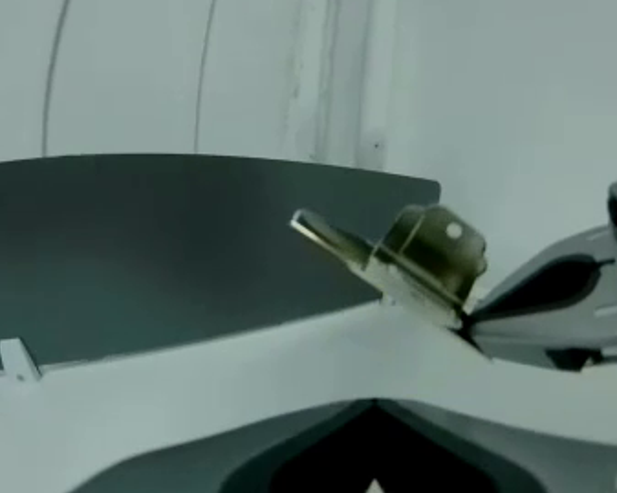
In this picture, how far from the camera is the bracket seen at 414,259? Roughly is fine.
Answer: 13 cm
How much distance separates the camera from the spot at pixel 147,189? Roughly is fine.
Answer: 30 cm
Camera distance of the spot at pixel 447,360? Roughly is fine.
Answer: 35 cm
